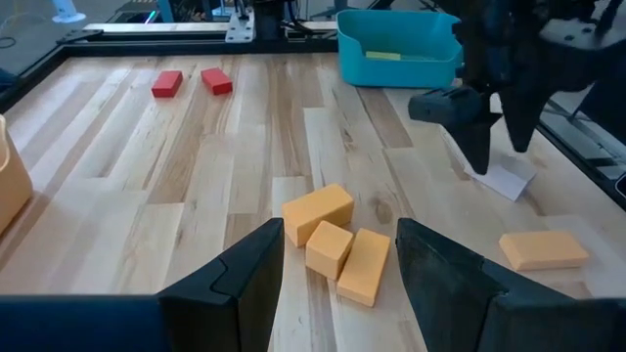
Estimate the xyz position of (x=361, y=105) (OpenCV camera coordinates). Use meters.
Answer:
(0.067, -0.108, 0.463)

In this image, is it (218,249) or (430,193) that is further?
(430,193)

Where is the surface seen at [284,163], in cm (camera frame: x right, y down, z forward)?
(-3.6, -1.7, 36.4)

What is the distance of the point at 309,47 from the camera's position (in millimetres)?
597

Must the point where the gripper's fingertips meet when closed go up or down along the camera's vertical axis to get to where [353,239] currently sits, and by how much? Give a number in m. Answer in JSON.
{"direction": "down", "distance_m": 0.030}

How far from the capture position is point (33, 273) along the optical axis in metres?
0.26

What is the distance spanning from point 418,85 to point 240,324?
1.641 feet

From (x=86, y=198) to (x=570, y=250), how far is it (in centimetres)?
45.6

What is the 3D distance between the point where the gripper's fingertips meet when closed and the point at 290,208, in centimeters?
16.8

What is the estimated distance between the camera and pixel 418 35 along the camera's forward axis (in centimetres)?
55.9

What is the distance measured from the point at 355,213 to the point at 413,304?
218mm

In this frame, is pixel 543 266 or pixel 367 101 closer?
pixel 543 266

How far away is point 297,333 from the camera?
227 mm

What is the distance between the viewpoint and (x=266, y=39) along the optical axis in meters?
0.59

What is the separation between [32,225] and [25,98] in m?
0.28

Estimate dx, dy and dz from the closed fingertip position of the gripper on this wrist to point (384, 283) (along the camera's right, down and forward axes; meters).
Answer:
(0.047, 0.066, 0.148)

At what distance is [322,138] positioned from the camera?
401 millimetres

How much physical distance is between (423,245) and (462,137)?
9.83 inches

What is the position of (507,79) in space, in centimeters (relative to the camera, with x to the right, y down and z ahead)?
(16.3, -8.4, 26.7)

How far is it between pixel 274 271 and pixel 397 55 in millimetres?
564

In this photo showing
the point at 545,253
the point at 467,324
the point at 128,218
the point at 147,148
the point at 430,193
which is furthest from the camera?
the point at 147,148

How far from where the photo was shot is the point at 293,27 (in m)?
0.62

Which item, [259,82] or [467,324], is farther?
[259,82]

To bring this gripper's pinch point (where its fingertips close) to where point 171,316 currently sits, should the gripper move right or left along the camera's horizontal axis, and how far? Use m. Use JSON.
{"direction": "left", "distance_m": 0.027}

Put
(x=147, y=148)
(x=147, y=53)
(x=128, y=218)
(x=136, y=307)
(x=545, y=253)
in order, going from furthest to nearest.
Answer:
(x=147, y=53)
(x=147, y=148)
(x=128, y=218)
(x=545, y=253)
(x=136, y=307)

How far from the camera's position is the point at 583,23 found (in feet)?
0.75

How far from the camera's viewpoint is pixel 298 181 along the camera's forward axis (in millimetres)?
343
